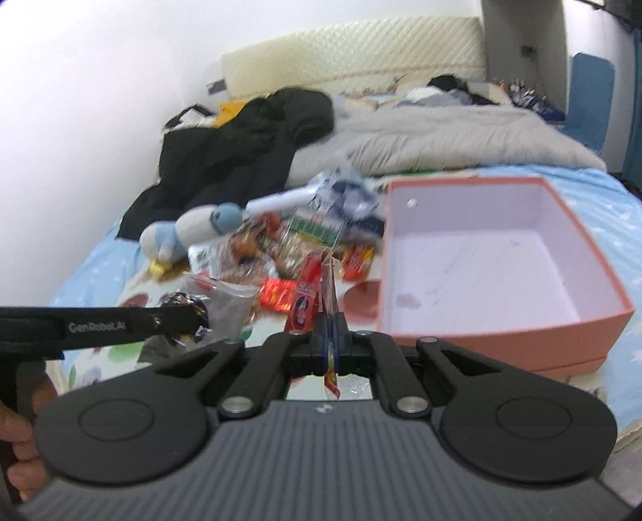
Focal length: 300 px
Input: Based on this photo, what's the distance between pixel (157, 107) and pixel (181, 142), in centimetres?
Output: Pixel (157, 107) and pixel (181, 142) are 137.6 centimeters apart.
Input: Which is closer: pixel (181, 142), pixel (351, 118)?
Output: Pixel (181, 142) and pixel (351, 118) differ in depth, and the closer of them is pixel (181, 142).
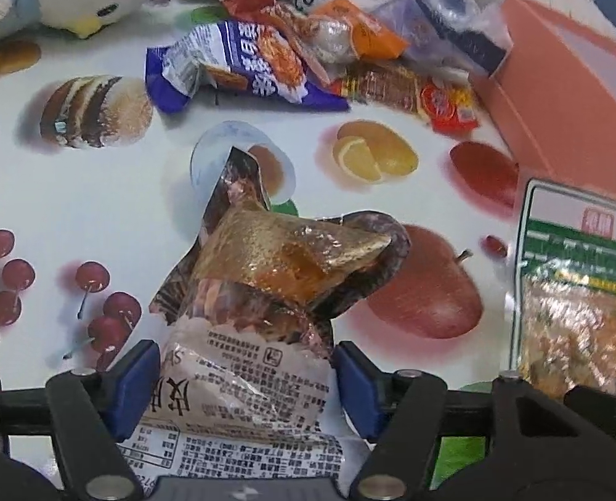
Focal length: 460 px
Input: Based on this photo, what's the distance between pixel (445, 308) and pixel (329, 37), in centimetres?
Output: Pixel (445, 308) and pixel (329, 37) are 25.5 centimeters apart.
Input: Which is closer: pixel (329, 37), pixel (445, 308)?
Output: Pixel (329, 37) and pixel (445, 308) differ in depth, and the closer of them is pixel (445, 308).
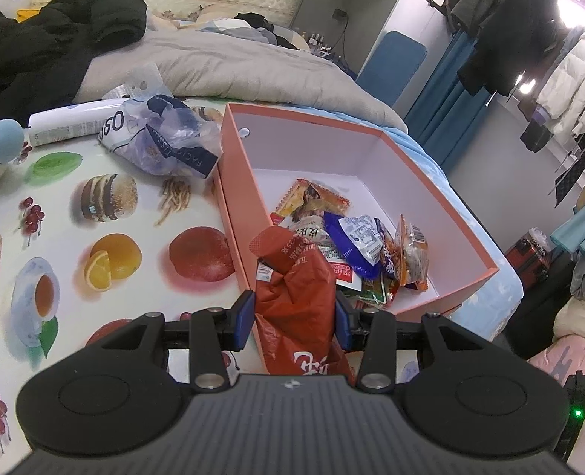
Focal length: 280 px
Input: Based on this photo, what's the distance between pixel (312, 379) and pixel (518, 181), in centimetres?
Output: Pixel (312, 379) and pixel (518, 181) are 230.1 centimeters apart.
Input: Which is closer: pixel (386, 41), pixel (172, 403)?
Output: Pixel (386, 41) and pixel (172, 403) differ in depth, and the closer of them is pixel (172, 403).
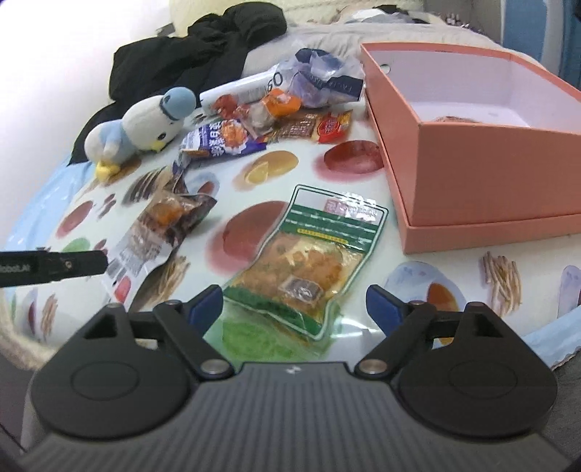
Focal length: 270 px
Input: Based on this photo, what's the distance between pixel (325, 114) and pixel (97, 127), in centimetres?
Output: Pixel (325, 114) and pixel (97, 127) are 45.2 centimeters apart.
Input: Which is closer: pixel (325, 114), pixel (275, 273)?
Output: Pixel (325, 114) and pixel (275, 273) differ in depth, and the closer of them is pixel (275, 273).
